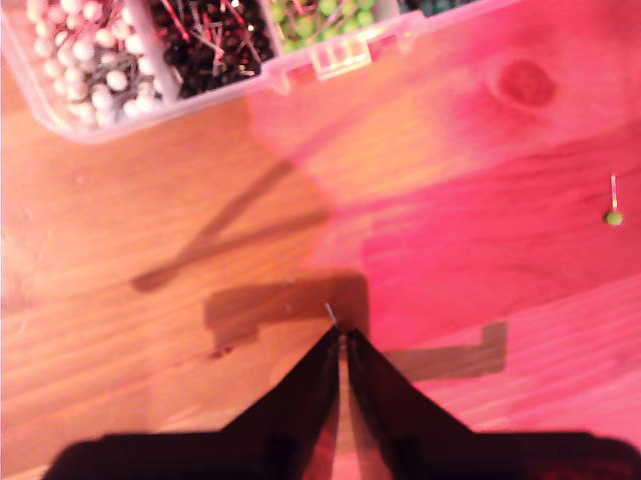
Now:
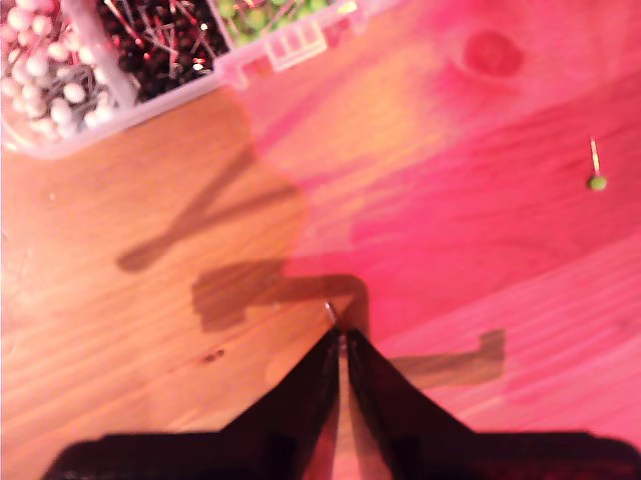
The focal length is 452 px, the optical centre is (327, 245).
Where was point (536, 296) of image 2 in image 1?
[542, 323]
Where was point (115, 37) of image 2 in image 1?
[163, 29]
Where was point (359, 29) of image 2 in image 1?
[404, 47]
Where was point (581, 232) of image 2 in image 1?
[592, 265]
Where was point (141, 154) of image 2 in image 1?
[173, 147]
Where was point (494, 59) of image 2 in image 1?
[527, 89]
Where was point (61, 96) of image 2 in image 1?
[103, 82]
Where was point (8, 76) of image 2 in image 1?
[52, 57]
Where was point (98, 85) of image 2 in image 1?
[141, 75]
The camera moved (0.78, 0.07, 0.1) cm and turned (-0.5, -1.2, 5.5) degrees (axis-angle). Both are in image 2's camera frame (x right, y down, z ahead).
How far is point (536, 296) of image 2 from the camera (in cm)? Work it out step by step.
Match in image 1: (542, 323)
Lens distortion: small
Corrected for the turn = (542, 323) rotated by (0.5, 1.2, -5.5) degrees = (560, 298)
Shift in x = 560 - 536 = 24 px
Pixels from centre = 560 - 327 = 233 px
Depth = (focal length * move right - pixels from centre * move ahead) / shift = (452 * 0.78 - 233 * 0.1) / 24 = (352.56 - 23.3) / 24 = 329.26 / 24 = 13.7 cm
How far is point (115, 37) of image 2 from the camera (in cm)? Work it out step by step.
Match in image 1: (163, 29)
Lens distortion: small
Corrected for the turn = (163, 29) rotated by (0.5, 1.2, -5.5) degrees = (153, 42)
Shift in x = 153 - 115 = 38 px
Pixels from centre = 153 - 327 = -174 px
Depth = (focal length * move right - pixels from centre * move ahead) / shift = (452 * 0.78 - (-174) * 0.1) / 38 = (352.56 - (-17.4)) / 38 = 369.96 / 38 = 9.7 cm
